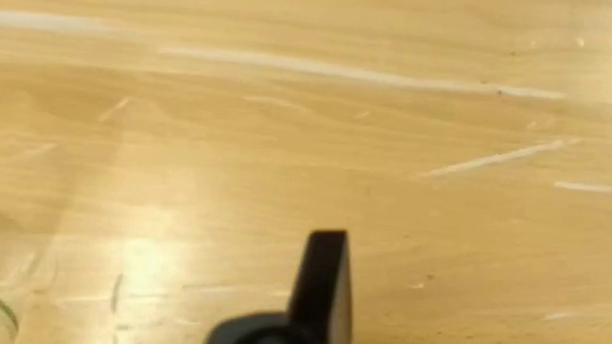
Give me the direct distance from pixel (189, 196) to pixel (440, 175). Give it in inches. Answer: Around 4.6 inches
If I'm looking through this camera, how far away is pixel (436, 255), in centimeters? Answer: Around 39.0 centimeters
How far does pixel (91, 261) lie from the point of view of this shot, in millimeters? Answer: Around 403 millimeters
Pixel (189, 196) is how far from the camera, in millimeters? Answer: Around 381 millimeters
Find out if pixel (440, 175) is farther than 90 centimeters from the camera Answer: No
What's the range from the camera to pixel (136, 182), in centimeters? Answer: Around 37.9 centimeters
